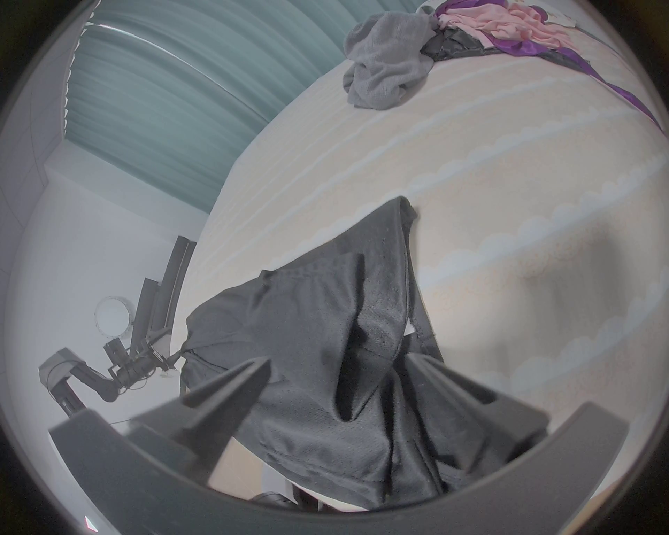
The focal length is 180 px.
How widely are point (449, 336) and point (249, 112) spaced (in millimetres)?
1867

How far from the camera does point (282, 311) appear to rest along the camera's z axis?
187mm

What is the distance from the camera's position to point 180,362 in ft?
1.546

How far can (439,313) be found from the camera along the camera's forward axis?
4.03 inches

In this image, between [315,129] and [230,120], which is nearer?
[315,129]

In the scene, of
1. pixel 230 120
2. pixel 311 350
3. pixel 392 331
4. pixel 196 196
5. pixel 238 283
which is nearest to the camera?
pixel 392 331

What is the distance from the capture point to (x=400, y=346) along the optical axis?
0.352 feet

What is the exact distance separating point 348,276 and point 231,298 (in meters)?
0.243

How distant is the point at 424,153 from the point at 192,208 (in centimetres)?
290.3

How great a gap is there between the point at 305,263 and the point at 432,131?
196mm

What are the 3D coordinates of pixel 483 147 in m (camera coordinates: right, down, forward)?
(0.126, -0.102, 0.107)

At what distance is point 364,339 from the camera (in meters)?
0.122

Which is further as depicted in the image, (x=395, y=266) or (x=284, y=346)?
(x=284, y=346)

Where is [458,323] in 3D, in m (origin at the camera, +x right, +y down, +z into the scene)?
(0.075, 0.033, 0.093)

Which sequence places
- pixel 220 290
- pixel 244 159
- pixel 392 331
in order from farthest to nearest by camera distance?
pixel 244 159 > pixel 220 290 > pixel 392 331

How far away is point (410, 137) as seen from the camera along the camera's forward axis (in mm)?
160

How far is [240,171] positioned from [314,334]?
3.260 feet

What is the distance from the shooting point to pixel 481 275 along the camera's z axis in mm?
92

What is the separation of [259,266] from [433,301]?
0.783 feet

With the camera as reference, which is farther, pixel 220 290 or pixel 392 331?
pixel 220 290

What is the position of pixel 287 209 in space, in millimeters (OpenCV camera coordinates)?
(-71, -89, 266)

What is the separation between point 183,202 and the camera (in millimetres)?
1897

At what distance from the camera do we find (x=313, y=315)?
0.157m
